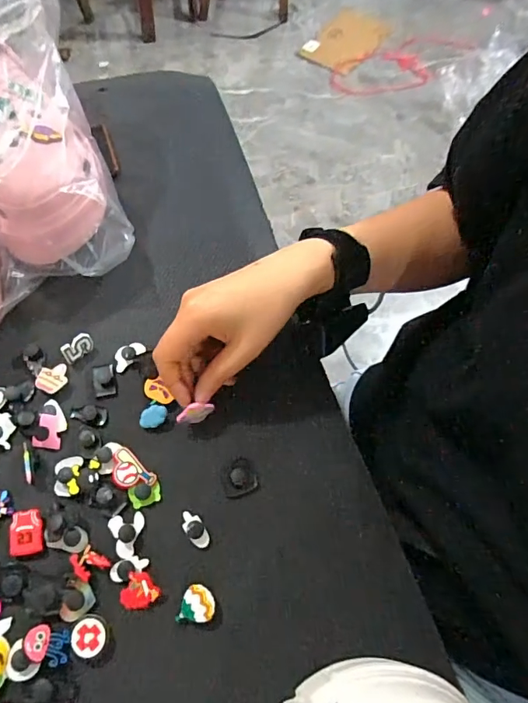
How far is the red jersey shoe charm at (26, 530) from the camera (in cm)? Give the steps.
Endpoints: (27, 509), (27, 557)
True size ≈ 3.3 cm
Apparent size = 557 - 509 = 48 px
Focal length ≈ 450 px
Distance from the camera = focal length × true size / apparent size = 450 × 3.3 / 48 = 30.9 cm
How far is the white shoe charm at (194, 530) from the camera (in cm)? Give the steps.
Endpoints: (185, 510), (205, 549)
True size ≈ 3.0 cm
Apparent size = √((205 - 185)² + (549 - 510)²) = 44 px
Distance from the camera = focal length × true size / apparent size = 450 × 3.0 / 44 = 30.7 cm
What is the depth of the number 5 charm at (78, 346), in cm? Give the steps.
Endpoints: (62, 357), (91, 338)
True size ≈ 2.9 cm
Apparent size = √((91 - 62)² + (357 - 338)²) = 35 px
Distance from the camera = focal length × true size / apparent size = 450 × 2.9 / 35 = 37.3 cm
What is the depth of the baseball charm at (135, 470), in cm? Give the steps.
Endpoints: (116, 449), (152, 484)
True size ≈ 3.7 cm
Apparent size = √((152 - 116)² + (484 - 449)²) = 50 px
Distance from the camera = focal length × true size / apparent size = 450 × 3.7 / 50 = 33.3 cm
